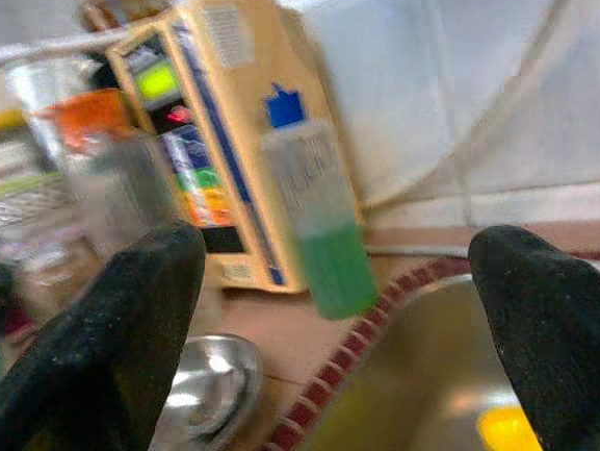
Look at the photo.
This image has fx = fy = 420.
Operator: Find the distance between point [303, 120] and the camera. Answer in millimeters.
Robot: 340 mm
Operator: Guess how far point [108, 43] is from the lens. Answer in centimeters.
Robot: 43.0 cm
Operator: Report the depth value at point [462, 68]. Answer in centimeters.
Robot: 40.6 cm
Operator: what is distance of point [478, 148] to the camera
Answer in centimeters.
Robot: 42.8 cm
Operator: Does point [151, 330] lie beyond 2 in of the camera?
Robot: Yep
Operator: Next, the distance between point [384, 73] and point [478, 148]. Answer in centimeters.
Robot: 13.1 cm
